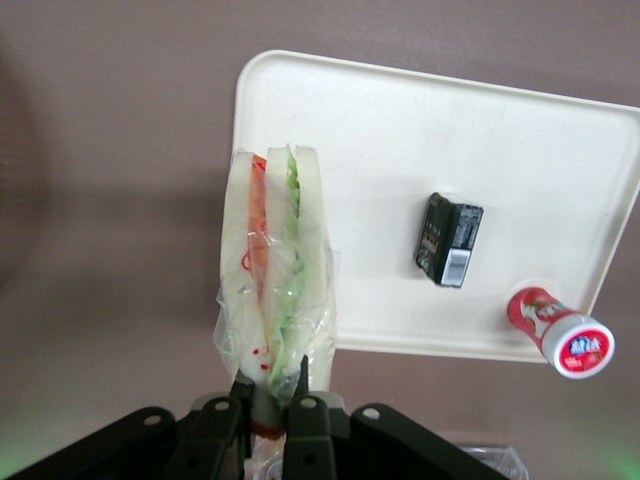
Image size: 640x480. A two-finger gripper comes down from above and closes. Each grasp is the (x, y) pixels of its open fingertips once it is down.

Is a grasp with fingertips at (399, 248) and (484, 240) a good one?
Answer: Yes

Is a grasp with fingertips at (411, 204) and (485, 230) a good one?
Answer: Yes

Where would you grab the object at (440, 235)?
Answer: [[420, 277], [470, 193]]

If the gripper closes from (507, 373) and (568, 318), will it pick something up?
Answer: No

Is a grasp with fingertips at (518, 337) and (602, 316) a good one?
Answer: Yes

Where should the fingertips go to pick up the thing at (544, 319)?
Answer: [[531, 361], [592, 304]]

